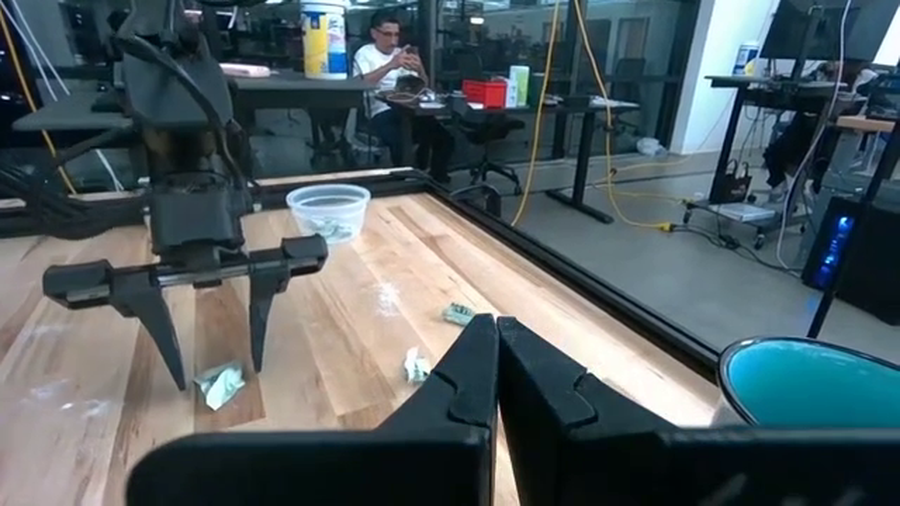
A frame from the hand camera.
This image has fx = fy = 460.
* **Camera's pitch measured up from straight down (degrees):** 65
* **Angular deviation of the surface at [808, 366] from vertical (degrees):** 46
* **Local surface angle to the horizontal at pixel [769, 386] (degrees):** 46
